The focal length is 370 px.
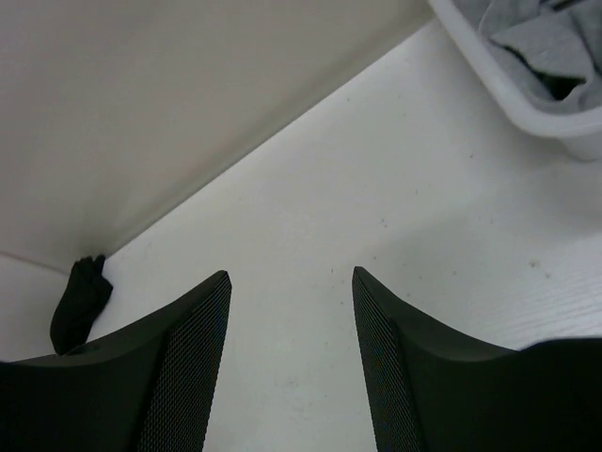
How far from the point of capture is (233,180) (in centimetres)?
60.8

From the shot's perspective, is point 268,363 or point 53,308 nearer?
point 268,363

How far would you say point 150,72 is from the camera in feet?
1.662

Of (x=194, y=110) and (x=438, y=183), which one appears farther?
(x=194, y=110)

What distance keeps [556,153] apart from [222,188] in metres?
0.469

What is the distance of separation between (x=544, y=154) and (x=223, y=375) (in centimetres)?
40.9

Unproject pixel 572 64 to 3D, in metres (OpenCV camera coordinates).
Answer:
(0.186, -0.113, 0.252)

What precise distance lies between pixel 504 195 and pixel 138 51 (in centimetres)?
46.9

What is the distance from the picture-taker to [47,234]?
2.596 feet

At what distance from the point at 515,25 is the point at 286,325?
0.354m

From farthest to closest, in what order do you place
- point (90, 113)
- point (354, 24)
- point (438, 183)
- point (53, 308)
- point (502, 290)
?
1. point (53, 308)
2. point (90, 113)
3. point (354, 24)
4. point (438, 183)
5. point (502, 290)

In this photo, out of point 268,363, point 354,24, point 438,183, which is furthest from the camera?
point 354,24

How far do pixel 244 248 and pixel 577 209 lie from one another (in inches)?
14.98

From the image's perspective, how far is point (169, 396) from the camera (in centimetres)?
8.4

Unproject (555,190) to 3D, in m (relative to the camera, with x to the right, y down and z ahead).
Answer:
(0.206, -0.032, 0.298)

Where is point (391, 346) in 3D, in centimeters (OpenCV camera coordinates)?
(2.1, 2.7, 8.6)

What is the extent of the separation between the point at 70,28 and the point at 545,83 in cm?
51.4

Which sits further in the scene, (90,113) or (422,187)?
(90,113)

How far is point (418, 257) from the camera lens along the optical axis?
0.350 m

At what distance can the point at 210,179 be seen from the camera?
660mm

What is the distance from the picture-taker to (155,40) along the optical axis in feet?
1.545

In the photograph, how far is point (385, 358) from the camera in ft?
0.308

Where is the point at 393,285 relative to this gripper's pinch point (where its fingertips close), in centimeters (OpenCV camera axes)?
(9.2, 3.5, 20.5)

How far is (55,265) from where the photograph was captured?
35.07 inches

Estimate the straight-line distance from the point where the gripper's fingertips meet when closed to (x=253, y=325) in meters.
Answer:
0.319

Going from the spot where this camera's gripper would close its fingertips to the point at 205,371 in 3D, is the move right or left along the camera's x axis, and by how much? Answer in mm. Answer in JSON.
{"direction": "left", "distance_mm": 25}

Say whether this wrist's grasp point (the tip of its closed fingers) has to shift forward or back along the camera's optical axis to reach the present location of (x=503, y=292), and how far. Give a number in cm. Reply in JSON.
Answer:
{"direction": "forward", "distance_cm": 14.3}
